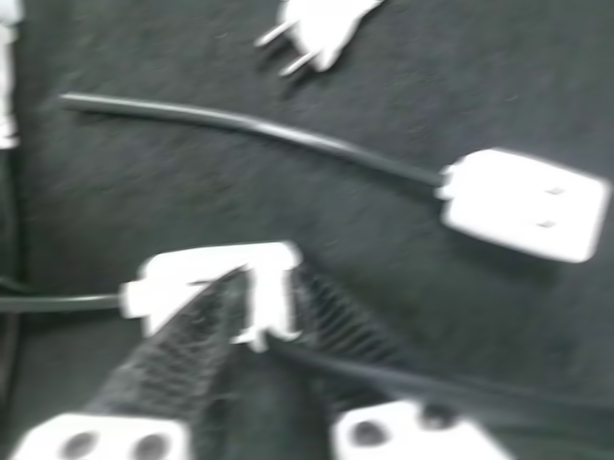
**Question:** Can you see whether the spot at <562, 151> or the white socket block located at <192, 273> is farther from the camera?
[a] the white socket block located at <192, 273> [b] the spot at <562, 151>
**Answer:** [b]

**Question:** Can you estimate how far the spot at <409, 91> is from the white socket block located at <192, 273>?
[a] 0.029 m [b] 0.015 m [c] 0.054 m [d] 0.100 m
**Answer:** [d]

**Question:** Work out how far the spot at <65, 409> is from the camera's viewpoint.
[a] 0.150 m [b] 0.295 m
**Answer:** [a]

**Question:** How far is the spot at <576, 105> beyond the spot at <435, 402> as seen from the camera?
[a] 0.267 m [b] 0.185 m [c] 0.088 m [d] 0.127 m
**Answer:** [c]

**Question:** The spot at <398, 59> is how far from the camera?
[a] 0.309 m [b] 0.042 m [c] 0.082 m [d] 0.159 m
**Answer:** [d]

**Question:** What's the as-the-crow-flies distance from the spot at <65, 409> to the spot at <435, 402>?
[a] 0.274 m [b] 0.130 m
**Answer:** [b]

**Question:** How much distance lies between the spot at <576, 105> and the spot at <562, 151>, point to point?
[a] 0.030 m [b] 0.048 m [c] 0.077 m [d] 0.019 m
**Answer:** [d]

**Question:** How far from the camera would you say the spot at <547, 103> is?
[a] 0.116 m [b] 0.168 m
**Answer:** [b]

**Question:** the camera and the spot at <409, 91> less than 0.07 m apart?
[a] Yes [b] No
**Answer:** [b]

